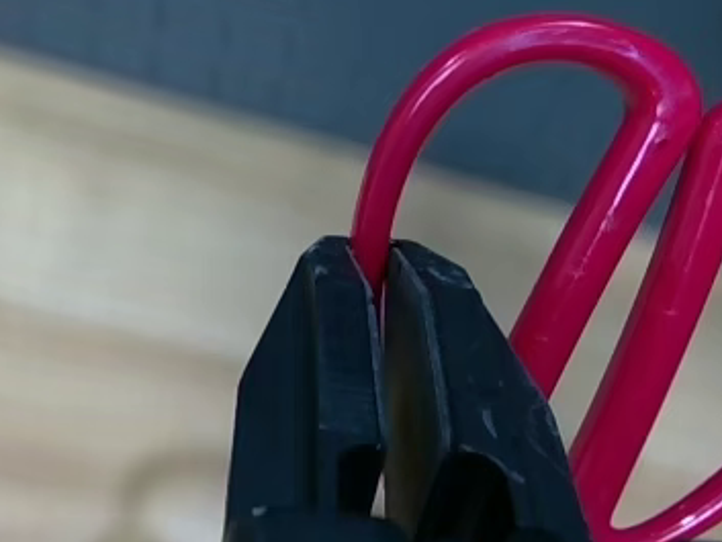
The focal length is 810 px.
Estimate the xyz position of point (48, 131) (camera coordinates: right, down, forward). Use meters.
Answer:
(-0.109, -0.048, 0.272)

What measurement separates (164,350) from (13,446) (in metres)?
0.05

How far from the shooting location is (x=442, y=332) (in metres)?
0.10

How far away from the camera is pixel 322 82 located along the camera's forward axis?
28.9cm

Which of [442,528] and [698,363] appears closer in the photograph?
[442,528]

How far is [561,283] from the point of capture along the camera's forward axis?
116mm

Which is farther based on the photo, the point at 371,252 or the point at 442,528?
the point at 371,252

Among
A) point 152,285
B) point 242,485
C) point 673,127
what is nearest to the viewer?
point 242,485

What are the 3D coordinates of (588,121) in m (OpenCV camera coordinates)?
(0.083, -0.055, 0.298)

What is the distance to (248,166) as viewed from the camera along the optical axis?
28.4cm

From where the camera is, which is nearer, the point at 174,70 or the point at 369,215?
the point at 369,215

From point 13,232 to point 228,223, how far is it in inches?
2.68

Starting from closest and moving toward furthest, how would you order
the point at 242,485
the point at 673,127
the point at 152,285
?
the point at 242,485 → the point at 673,127 → the point at 152,285

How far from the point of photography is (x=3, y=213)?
25.2 centimetres

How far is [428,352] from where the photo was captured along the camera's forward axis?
9.3cm

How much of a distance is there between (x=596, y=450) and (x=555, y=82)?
193 mm

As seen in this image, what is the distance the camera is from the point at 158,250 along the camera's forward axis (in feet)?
0.84

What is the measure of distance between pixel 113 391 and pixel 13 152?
9.5cm

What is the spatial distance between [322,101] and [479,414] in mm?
228

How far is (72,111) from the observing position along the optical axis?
280 mm

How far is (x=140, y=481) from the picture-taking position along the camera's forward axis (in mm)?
219

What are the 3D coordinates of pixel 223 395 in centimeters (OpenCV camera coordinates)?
(-4.0, 3.6, 23.7)

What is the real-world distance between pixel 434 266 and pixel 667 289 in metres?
0.03
